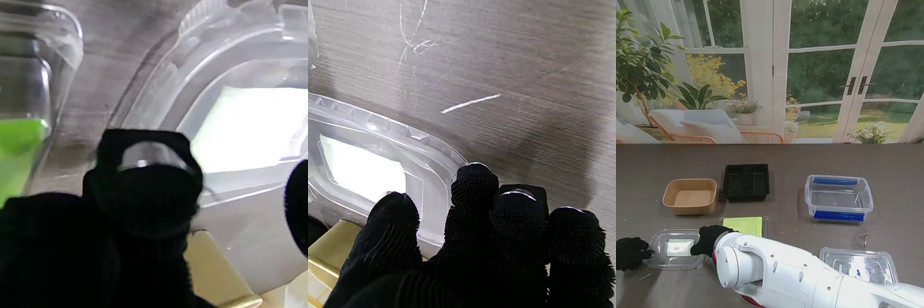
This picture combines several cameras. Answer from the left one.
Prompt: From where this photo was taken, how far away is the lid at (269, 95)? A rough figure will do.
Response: About 6 inches from the camera.

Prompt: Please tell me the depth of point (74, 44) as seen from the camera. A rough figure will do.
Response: Looks like 4 inches.

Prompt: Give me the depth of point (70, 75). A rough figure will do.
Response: Roughly 4 inches from the viewpoint.

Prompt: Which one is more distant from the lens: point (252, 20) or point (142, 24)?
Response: That's point (252, 20).

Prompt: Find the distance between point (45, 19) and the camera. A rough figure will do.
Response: I'd say 4 inches.

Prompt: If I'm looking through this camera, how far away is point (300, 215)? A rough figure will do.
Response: It's 3 inches away.

